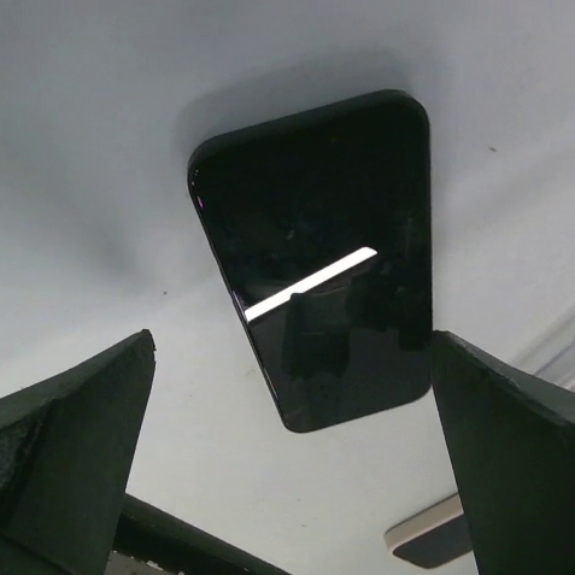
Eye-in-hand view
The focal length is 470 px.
Operator: To grasp the dark phone @ column 307, row 194, what opening width is needed? Answer in a sentence.
Robot: Side to side, the width of the dark phone @ column 307, row 194 is about 7.2 cm.
Operator: camera to the dark phone @ column 307, row 194 distance pls
Answer in a sentence.
Robot: The estimated depth of the dark phone @ column 307, row 194 from the camera is 14.4 cm.
